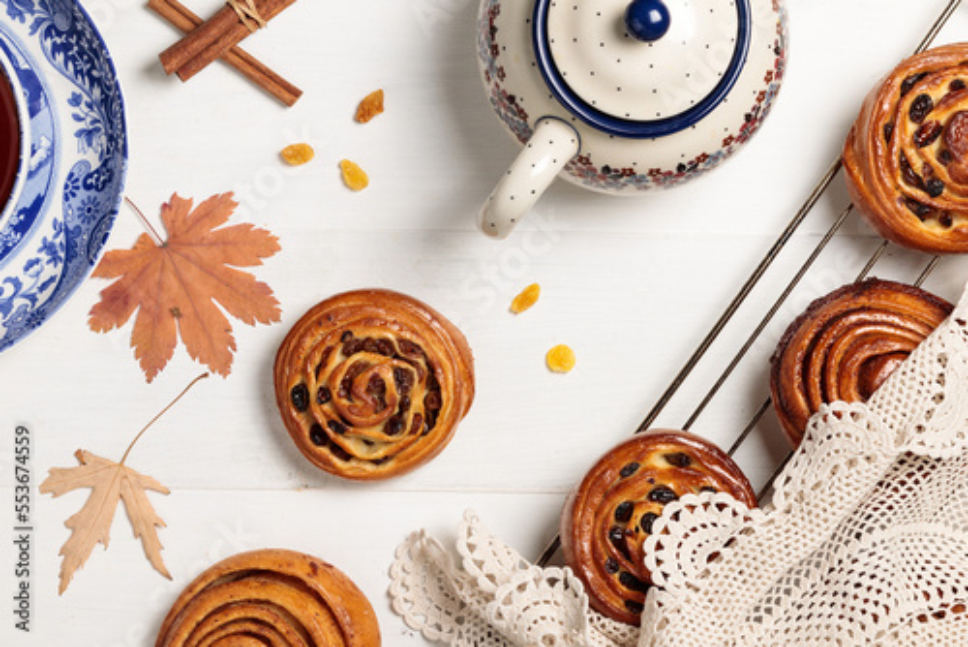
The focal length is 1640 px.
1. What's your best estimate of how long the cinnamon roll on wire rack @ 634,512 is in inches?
about 3.1 inches
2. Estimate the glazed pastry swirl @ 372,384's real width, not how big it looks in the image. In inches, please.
about 3.4 inches
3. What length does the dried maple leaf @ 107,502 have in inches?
about 4.7 inches
